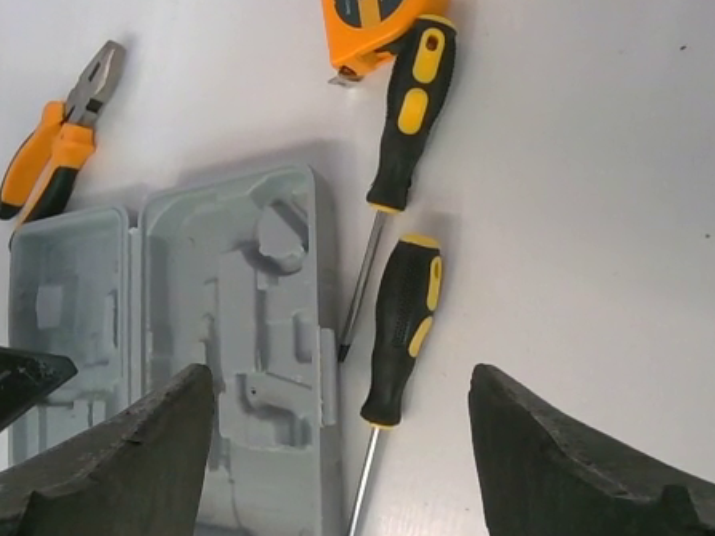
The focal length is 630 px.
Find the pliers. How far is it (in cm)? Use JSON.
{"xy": [45, 165], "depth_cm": 42.1}
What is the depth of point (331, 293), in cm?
29.4
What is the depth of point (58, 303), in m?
0.40
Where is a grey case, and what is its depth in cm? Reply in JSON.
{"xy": [219, 280], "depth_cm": 33.2}
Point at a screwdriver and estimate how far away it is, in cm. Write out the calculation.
Position in the image: (426, 58)
Endpoints: (340, 360), (438, 17)
Size in pixels = √((438 - 340)² + (360 - 17)²) = 357 px
Physical size ≈ 15.4 cm
Distance = focal length × physical size / size in pixels = 630 × 15.4 / 357 = 27.2 cm
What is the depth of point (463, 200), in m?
0.27
